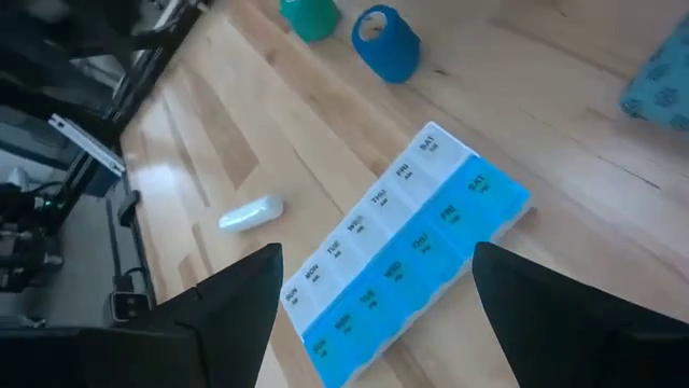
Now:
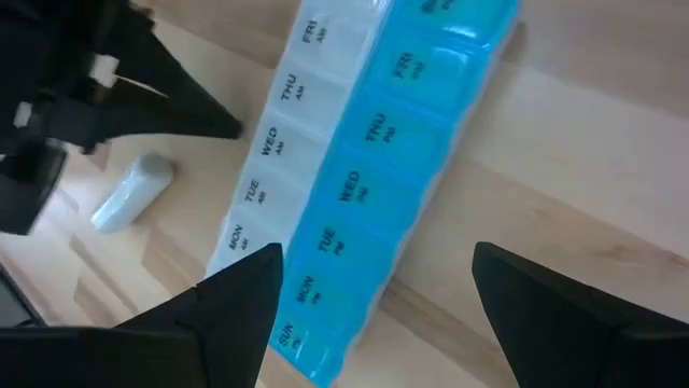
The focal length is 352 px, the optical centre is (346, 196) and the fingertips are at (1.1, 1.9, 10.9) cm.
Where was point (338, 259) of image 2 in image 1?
[370, 310]
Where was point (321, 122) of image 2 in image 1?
[390, 225]
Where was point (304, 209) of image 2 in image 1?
[360, 272]
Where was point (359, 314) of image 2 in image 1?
[368, 351]
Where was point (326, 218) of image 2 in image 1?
[372, 283]
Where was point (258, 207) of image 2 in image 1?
[333, 259]
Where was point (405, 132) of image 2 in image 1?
[436, 250]
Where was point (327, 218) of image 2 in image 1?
[373, 283]
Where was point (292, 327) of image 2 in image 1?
[325, 342]
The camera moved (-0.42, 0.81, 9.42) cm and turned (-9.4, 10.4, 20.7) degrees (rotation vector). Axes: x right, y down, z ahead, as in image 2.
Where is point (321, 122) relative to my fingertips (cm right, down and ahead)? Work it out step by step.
Match in image 1: (390, 225)
Lens distortion: small
Corrected for the turn = (390, 225) rotated by (9.4, -10.4, -20.7) degrees = (324, 162)
Shift in y = 162 - 122 = 40 px
Pixels from centre = 162 - 196 = -34 px
Depth = (focal length * move down - pixels from centre * move ahead) / shift = (352 * 0.81 - (-34) * 9.42) / 40 = (285.12 - (-320.28)) / 40 = 605.4 / 40 = 15.1 cm
Right of the camera = (x - centre x) * depth / focal length = (321 - 346) * 15.1 / 352 = -1.1 cm
Down from the camera = (y - centre y) * depth / focal length = (122 - 196) * 15.1 / 352 = -3.2 cm
Offset = (right, down, depth) - fingertips = (-1.1, -3.2, 15.1) - (1.1, 1.9, 10.9) = (-2.2, -5.1, 4.2) cm
Between the fingers? no
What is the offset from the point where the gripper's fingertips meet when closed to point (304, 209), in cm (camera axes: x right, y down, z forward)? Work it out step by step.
Match in image 1: (360, 272)
Lens distortion: small
Corrected for the turn = (360, 272) rotated by (9.4, -10.4, -20.7) degrees = (313, 216)
Shift in x = 313 - 304 = 9 px, too small to triangulate
Depth by eye ~ 16.4 cm
Right of the camera = (x - centre x) * depth / focal length = (304 - 346) * 16.4 / 352 = -2.0 cm
Down from the camera = (y - centre y) * depth / focal length = (209 - 196) * 16.4 / 352 = 0.6 cm
Offset = (right, down, depth) - fingertips = (-2.0, 0.6, 16.4) - (1.1, 1.9, 10.9) = (-3.1, -1.3, 5.5) cm
Between the fingers? no
